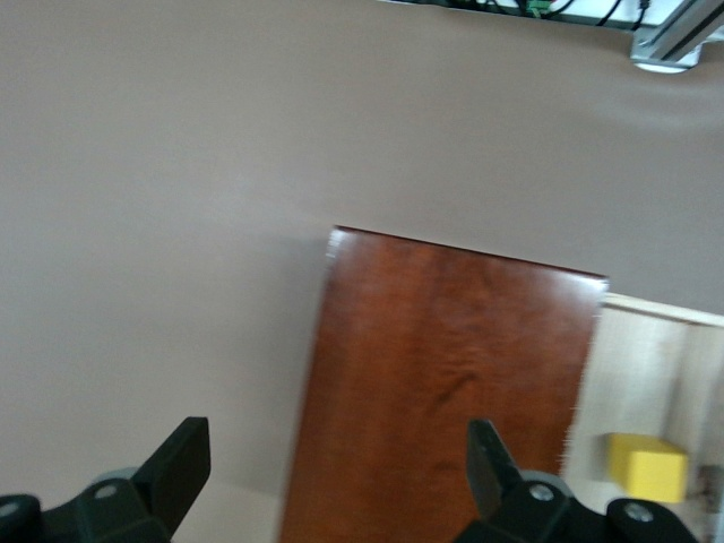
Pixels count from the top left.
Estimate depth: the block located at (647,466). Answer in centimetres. 42.1 centimetres
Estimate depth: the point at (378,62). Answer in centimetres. 63.6 centimetres
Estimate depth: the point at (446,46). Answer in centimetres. 62.2 centimetres
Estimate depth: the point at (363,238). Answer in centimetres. 42.5 centimetres
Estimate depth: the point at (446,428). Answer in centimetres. 41.4 centimetres
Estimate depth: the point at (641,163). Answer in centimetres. 58.5 centimetres
